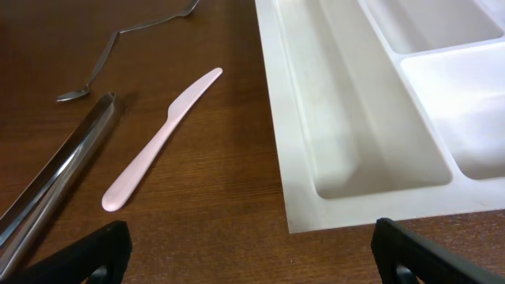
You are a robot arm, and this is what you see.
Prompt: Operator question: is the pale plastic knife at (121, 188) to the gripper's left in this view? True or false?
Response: true

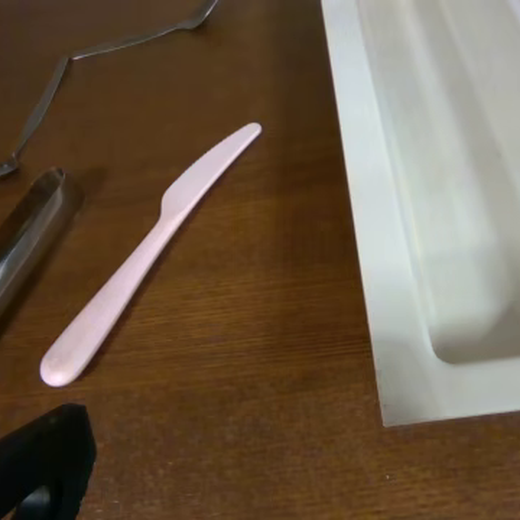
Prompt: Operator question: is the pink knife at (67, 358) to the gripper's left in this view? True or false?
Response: true

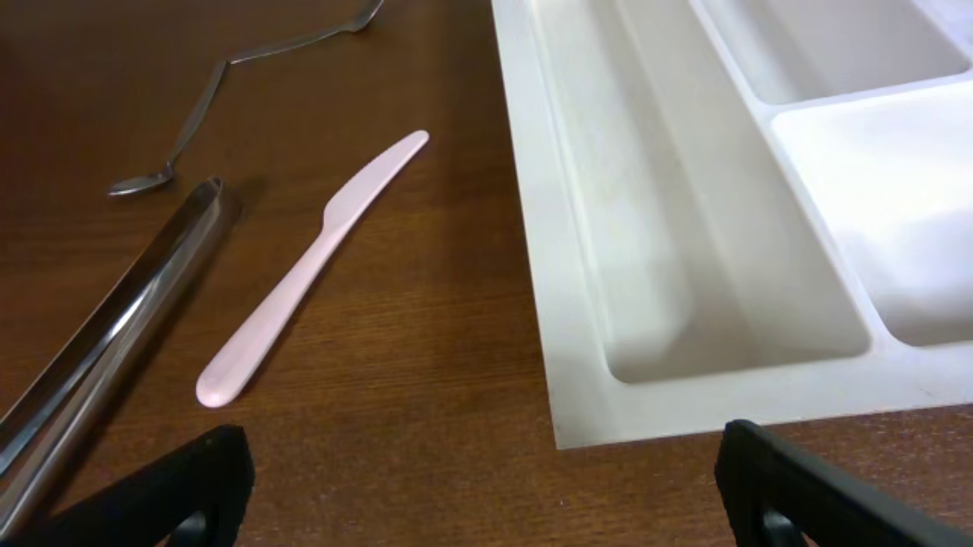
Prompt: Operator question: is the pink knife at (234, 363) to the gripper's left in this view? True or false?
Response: true

